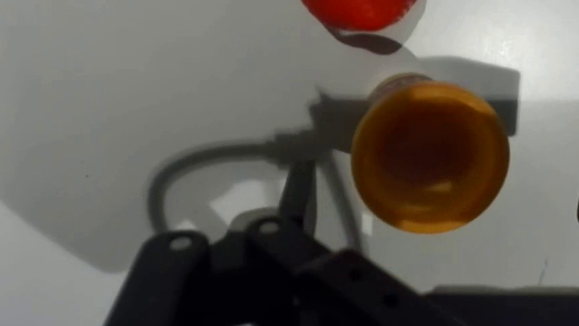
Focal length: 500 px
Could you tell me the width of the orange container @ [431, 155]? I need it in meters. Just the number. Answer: 0.052
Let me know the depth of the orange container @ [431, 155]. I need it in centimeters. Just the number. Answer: 16.9
